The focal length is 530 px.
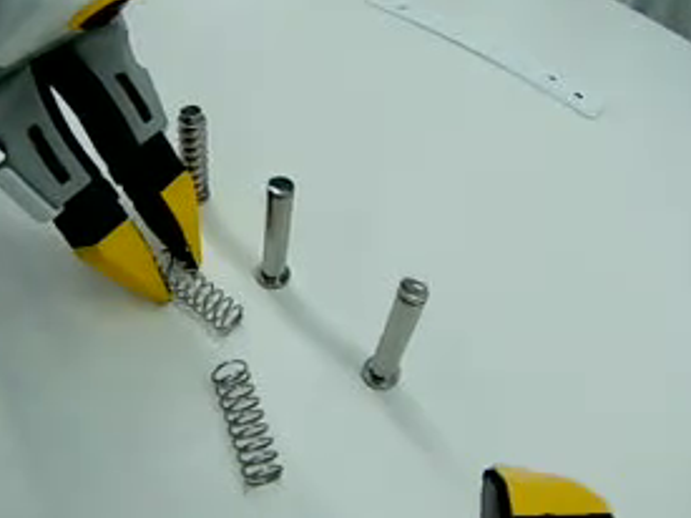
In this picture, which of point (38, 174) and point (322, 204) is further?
point (322, 204)

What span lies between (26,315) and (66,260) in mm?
41

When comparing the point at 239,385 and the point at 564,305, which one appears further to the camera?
the point at 564,305

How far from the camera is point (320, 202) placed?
0.32m

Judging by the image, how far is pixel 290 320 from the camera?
0.25 metres

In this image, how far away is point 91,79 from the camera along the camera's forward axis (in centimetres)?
20.5

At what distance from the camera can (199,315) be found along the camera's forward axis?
24.7cm

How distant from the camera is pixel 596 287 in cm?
30.5

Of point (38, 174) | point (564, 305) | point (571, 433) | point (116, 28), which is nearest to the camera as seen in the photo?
point (38, 174)

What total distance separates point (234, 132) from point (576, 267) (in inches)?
9.75

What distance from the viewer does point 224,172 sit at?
32.7 centimetres

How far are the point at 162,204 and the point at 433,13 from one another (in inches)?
19.36

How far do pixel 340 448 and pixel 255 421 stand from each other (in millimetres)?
38

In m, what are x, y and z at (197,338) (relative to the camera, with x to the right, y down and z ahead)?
(-0.068, 0.037, 0.238)

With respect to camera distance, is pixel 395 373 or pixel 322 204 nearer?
pixel 395 373

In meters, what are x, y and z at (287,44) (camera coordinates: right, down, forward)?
(-0.048, -0.204, 0.477)

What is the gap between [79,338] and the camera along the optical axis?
0.23m

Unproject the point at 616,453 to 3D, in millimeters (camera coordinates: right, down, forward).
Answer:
(141, 94, 228)

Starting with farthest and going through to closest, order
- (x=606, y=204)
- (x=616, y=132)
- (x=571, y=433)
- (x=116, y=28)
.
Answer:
(x=616, y=132) → (x=606, y=204) → (x=571, y=433) → (x=116, y=28)

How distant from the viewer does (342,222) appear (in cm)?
30.9

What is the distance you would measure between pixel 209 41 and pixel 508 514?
477 millimetres

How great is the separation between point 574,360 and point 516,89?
303mm

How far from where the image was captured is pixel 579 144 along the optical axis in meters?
0.42
